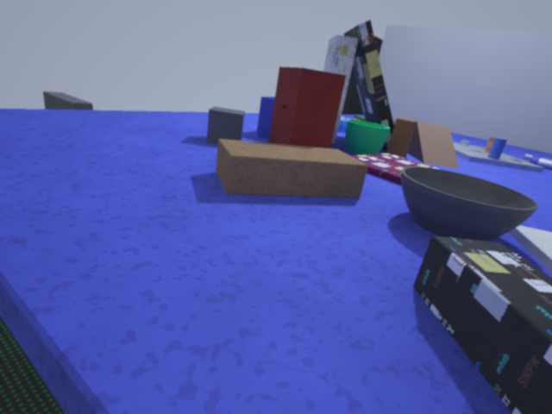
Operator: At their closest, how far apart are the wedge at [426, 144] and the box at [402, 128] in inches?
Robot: 0.9 inches
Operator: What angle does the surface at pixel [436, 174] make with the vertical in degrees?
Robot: 14°
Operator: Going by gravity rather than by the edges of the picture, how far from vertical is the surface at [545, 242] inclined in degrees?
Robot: 90°
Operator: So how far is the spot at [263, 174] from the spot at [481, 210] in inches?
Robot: 6.6 inches
